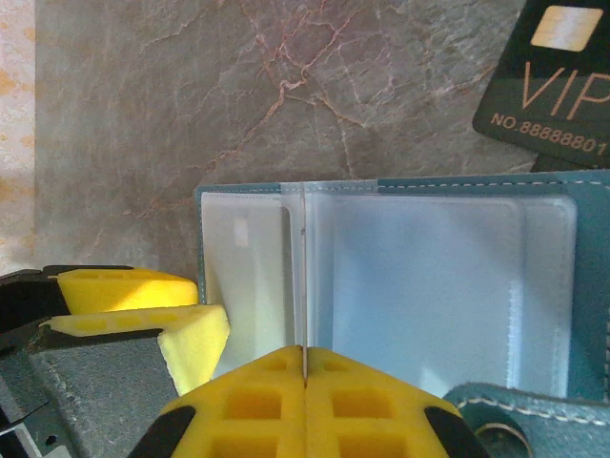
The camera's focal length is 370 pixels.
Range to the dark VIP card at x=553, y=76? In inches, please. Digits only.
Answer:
3.3
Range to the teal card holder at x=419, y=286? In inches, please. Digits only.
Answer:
3.9
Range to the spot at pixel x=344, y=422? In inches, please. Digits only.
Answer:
2.4
